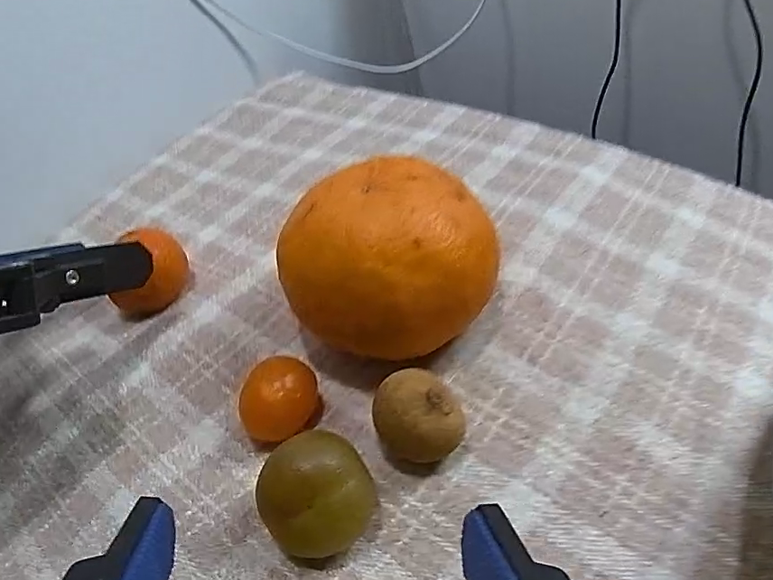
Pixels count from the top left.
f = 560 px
Operator: The greenish fruit — how wide is it in reality in cm?
Robot: 3.1 centimetres
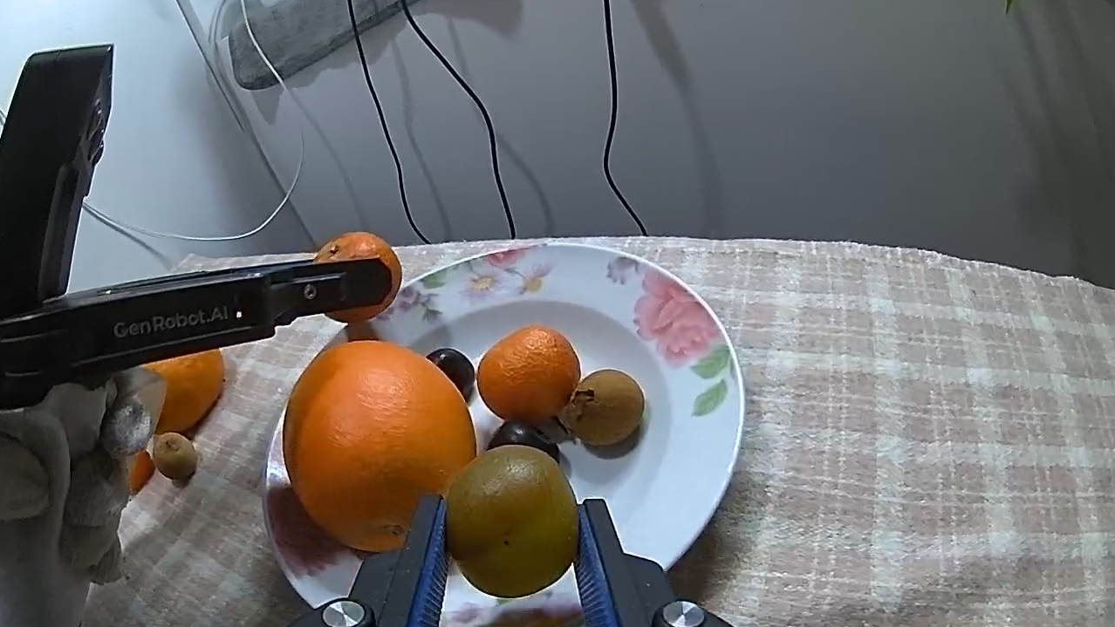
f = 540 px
Operator: The greenish-brown round fruit near 511,521 — how wide is it in reality in cm?
Robot: 2.8 centimetres
